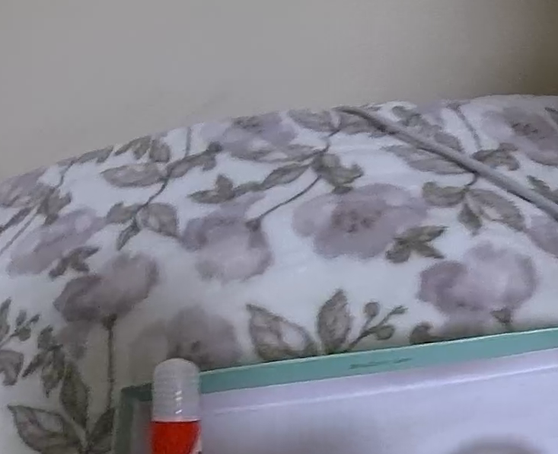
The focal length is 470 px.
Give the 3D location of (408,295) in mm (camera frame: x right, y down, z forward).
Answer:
(65, 33, 230)

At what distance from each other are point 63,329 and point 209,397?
4.48 inches

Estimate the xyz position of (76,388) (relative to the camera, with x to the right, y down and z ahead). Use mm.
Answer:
(-109, 79, 222)

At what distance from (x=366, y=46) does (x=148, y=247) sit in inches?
8.70

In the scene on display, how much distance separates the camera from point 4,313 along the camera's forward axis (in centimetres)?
26.8

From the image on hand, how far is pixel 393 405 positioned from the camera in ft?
0.614

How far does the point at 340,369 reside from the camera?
185 mm

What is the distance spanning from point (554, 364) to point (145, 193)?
0.271 m

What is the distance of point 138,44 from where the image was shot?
0.333m

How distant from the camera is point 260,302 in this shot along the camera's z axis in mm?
239

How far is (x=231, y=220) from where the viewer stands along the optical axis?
0.284 meters

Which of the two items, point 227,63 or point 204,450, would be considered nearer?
point 204,450

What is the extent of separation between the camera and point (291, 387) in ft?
0.625

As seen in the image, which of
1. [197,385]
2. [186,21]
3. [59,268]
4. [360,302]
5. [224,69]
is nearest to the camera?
[197,385]

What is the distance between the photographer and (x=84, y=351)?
0.777 ft

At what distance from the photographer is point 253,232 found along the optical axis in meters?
0.274

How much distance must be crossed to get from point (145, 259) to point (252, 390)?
120 mm

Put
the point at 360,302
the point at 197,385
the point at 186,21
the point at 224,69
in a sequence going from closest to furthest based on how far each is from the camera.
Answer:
the point at 197,385 < the point at 360,302 < the point at 186,21 < the point at 224,69

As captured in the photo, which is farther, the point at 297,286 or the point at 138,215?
the point at 138,215

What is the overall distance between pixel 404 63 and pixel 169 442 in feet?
1.057

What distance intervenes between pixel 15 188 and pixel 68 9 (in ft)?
0.519

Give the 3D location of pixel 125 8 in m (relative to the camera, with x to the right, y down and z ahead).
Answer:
(-0.113, -0.171, 0.314)

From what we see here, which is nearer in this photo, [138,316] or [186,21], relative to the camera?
[138,316]
